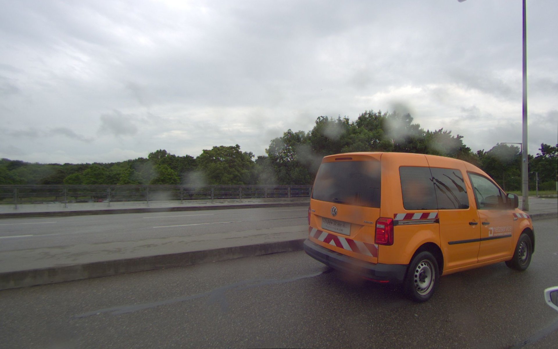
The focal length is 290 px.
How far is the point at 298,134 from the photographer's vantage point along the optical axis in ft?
94.9

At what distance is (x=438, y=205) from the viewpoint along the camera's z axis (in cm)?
395

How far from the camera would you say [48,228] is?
875 centimetres

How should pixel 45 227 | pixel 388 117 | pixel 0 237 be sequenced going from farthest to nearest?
1. pixel 388 117
2. pixel 45 227
3. pixel 0 237

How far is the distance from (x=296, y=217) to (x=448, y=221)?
228cm

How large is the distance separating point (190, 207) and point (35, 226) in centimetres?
777

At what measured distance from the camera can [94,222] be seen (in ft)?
32.0

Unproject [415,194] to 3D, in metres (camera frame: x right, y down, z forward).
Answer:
(1.62, 0.20, 3.44)

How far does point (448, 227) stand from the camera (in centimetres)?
374

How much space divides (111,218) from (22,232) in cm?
335

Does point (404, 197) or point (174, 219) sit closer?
point (404, 197)

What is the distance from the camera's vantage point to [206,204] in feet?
55.7

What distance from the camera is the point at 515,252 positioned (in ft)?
18.9

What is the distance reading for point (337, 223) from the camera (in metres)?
2.85

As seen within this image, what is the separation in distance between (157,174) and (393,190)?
8035 centimetres

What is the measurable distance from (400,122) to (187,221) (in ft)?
90.7

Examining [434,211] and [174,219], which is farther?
[174,219]

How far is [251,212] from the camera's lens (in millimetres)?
3167

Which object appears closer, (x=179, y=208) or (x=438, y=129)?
(x=179, y=208)

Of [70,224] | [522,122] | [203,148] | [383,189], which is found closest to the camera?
[383,189]

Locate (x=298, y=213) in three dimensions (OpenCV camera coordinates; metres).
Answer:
(0.16, 0.33, 2.71)

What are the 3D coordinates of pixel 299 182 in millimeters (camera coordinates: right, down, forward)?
(180, 51, 2766)

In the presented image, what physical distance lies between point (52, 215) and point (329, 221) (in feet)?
50.7
